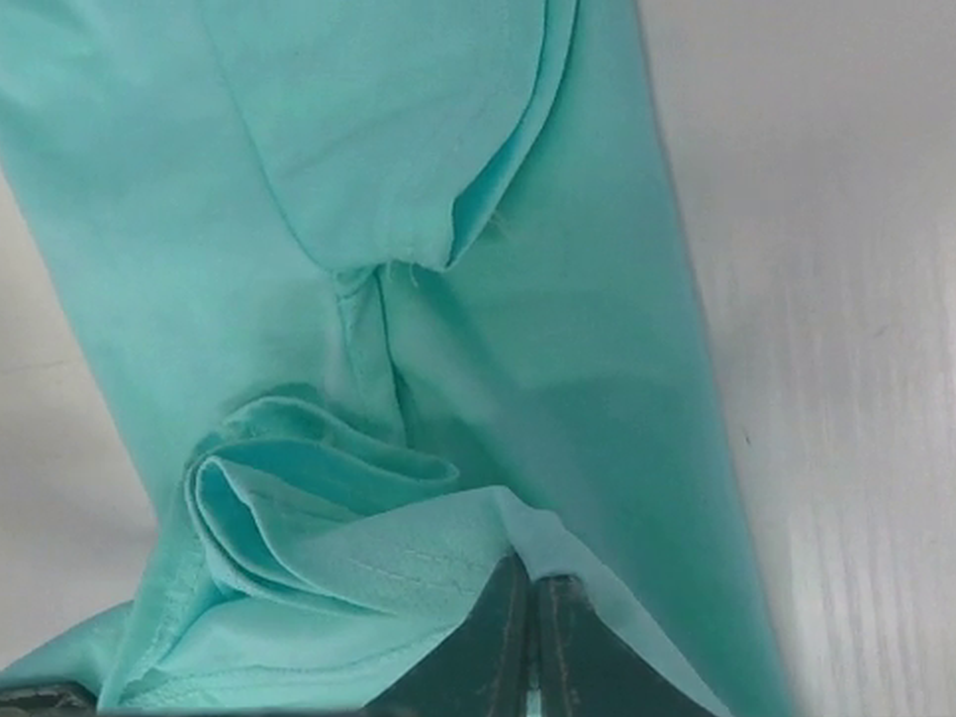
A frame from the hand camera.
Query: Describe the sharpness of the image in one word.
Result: Soft
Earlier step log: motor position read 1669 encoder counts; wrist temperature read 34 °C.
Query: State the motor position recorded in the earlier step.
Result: 1669 encoder counts
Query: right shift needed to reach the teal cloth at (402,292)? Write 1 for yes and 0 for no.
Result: 0
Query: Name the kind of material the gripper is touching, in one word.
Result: Fabric
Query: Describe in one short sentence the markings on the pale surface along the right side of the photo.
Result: It has faint streaks running roughly up and down.
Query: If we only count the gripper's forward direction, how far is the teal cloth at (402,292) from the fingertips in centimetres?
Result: 9.7
